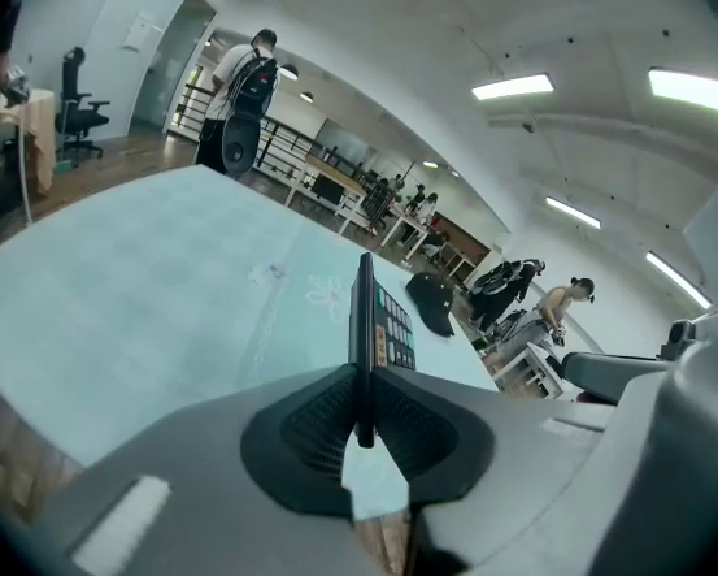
**Say the depth of pixel (448, 256).**
About 19.6ft.

**Which sits in front relative to the camera, pixel (545, 225) or pixel (443, 150)?**
Pixel (443, 150).

**What's the range from the camera to pixel (227, 290)?**
About 1.0ft.

**Which one is deeper in the image, pixel (408, 254) or pixel (475, 256)?**
Pixel (475, 256).

**How far back from the lens is pixel (227, 203)?**
About 1.5ft.

